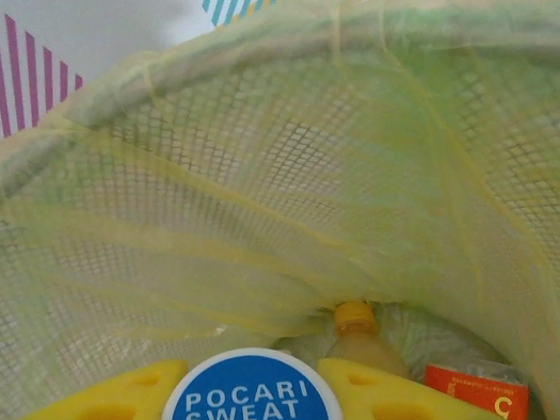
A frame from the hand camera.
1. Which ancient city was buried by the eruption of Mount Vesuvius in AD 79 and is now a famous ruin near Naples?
Pompeii
2. Give the 3D distance separating the spot at x=255, y=414 and the spot at x=83, y=97.
93 mm
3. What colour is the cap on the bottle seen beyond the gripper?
The bottle's cap is yellow.
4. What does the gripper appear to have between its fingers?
It appears to have a round blue-and-white item printed with POCARI SWEAT.
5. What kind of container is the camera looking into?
A mesh bin with a thin plastic liner
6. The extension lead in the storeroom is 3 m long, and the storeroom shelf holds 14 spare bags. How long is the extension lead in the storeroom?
3 m
7. What's the length of the vector from the spot at x=65, y=319 to the spot at x=24, y=98?
170 mm
8. What's the distance from my viewpoint to the spot at x=408, y=388?
75 mm
9. Less than 100 mm between the lens and the spot at x=255, y=414? (yes/no)
yes
